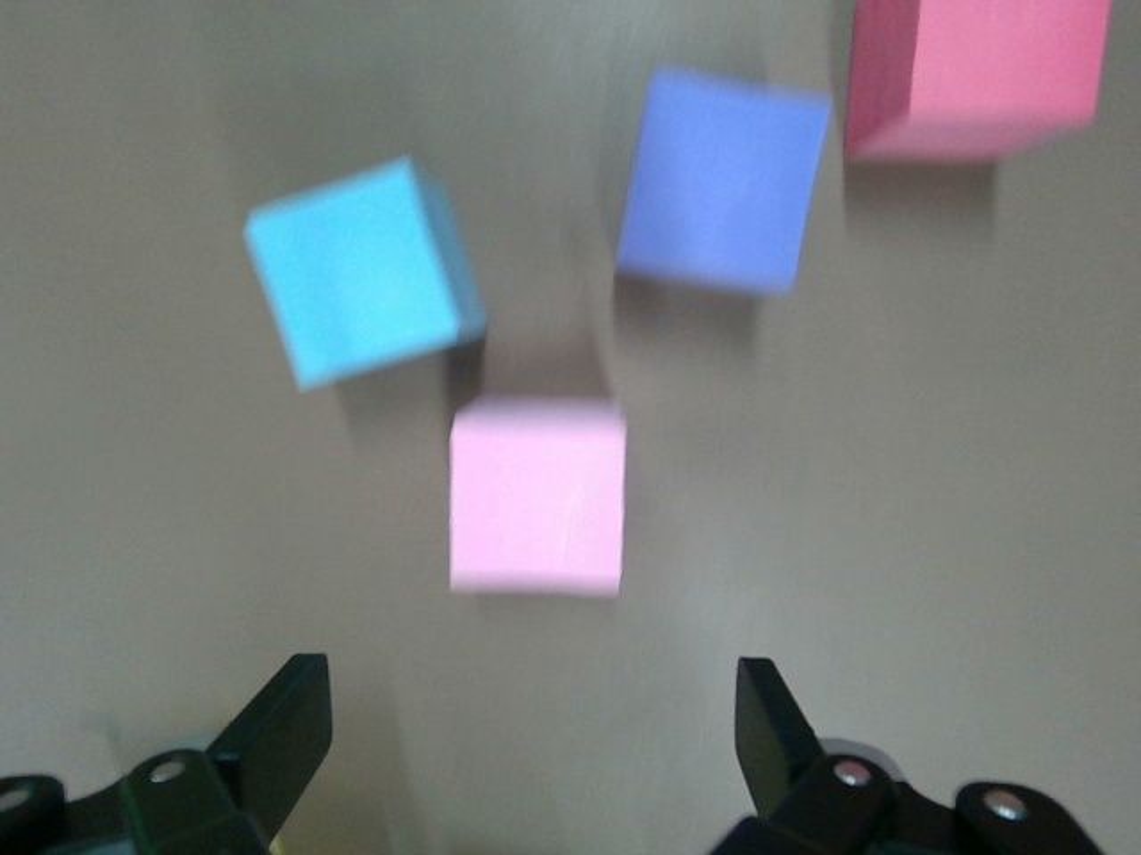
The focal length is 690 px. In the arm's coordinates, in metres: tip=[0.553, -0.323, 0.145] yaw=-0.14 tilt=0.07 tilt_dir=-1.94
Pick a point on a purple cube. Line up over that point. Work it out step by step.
Purple cube: pixel (724, 180)
Where the gripper would land: (552, 565)
Offset right in the image ≈ 0.061 m
Offset up in the image ≈ 0.133 m
Image right, in the arm's axes = (cos(yaw), sin(yaw)) = (cos(-0.14), sin(-0.14)) = (0.990, -0.140)
Image up, in the arm's axes = (-sin(yaw), cos(yaw)) = (0.140, 0.990)
Move = offset right * image right + offset up * image up = 0.061 * (0.990, -0.140) + 0.133 * (0.140, 0.990) = (0.079, 0.123) m
New position = tip + move = (0.553, -0.323) + (0.079, 0.123) = (0.632, -0.200) m
Distance to move = sqrt(0.079^2 + 0.123^2) = 0.146 m
Already lined up (within 0.02 m)? 0.146 >= 0.02, so no
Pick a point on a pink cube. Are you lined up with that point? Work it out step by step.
Pink cube: pixel (533, 496)
Where the gripper would land: (552, 565)
Offset right in the image ≈ -0.006 m
Offset up in the image ≈ 0.026 m
Image right, in the arm's axes = (cos(yaw), sin(yaw)) = (cos(-0.14), sin(-0.14)) = (0.990, -0.140)
Image up, in the arm's axes = (-sin(yaw), cos(yaw)) = (0.140, 0.990)
Move = offset right * image right + offset up * image up = -0.006 * (0.990, -0.140) + 0.026 * (0.140, 0.990) = (-0.002, 0.027) m
New position = tip + move = (0.553, -0.323) + (-0.002, 0.027) = (0.551, -0.296) m
Distance to move = sqrt((-0.002)^2 + 0.027^2) = 0.027 m
Lined up (within 0.02 m)? 0.027 >= 0.02, so no
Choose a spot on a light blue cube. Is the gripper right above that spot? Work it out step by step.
Light blue cube: pixel (362, 268)
Where the gripper would land: (552, 565)
Offset right in the image ≈ -0.062 m
Offset up in the image ≈ 0.107 m
Image right, in the arm's axes = (cos(yaw), sin(yaw)) = (cos(-0.14), sin(-0.14)) = (0.990, -0.140)
Image up, in the arm's axes = (-sin(yaw), cos(yaw)) = (0.140, 0.990)
Move = offset right * image right + offset up * image up = -0.062 * (0.990, -0.140) + 0.107 * (0.140, 0.990) = (-0.046, 0.115) m
New position = tip + move = (0.553, -0.323) + (-0.046, 0.115) = (0.507, -0.208) m
Distance to move = sqrt((-0.046)^2 + 0.115^2) = 0.124 m
Lined up (within 0.02 m)? 0.124 >= 0.02, so no
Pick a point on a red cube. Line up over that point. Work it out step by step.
Red cube: pixel (972, 70)
Where the gripper would land: (552, 565)
Offset right in the image ≈ 0.140 m
Offset up in the image ≈ 0.165 m
Image right, in the arm's axes = (cos(yaw), sin(yaw)) = (cos(-0.14), sin(-0.14)) = (0.990, -0.140)
Image up, in the arm's axes = (-sin(yaw), cos(yaw)) = (0.140, 0.990)
Move = offset right * image right + offset up * image up = 0.140 * (0.990, -0.140) + 0.165 * (0.140, 0.990) = (0.162, 0.144) m
New position = tip + move = (0.553, -0.323) + (0.162, 0.144) = (0.715, -0.179) m
Distance to move = sqrt(0.162^2 + 0.144^2) = 0.217 m
Already lined up (within 0.02 m)? 0.217 >= 0.02, so no
